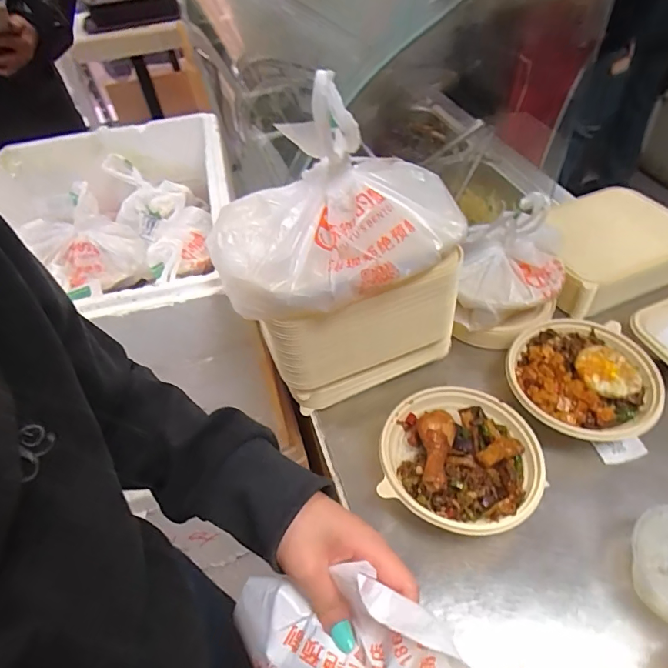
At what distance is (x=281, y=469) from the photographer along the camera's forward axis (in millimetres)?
336

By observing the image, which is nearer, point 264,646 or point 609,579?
point 264,646

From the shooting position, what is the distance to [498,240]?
2.126ft

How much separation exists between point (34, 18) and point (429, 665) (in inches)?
53.46

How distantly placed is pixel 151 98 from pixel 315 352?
2505 mm

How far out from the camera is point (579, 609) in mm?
468

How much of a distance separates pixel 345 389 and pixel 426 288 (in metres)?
0.180

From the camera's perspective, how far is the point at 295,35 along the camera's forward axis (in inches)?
49.77

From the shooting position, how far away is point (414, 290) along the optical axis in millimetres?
532

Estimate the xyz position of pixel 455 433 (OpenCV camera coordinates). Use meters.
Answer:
(0.142, 0.117, 0.539)

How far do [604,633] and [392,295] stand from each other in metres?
0.400

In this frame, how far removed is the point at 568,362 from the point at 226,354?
1.511 feet

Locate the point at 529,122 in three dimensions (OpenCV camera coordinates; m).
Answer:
(0.467, -0.506, 1.102)

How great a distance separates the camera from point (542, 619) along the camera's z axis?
1.528ft

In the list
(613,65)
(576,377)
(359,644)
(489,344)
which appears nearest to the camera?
(359,644)

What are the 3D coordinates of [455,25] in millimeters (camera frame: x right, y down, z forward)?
(170, -428, 640)

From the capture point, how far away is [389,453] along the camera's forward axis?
537mm

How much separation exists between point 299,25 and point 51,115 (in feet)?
2.251

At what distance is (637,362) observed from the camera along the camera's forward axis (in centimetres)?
58.1

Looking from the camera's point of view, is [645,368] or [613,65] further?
[613,65]

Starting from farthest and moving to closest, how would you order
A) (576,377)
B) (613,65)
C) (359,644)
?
(613,65) > (576,377) > (359,644)

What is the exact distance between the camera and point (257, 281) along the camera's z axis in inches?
18.61

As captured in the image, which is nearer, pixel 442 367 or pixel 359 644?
pixel 359 644
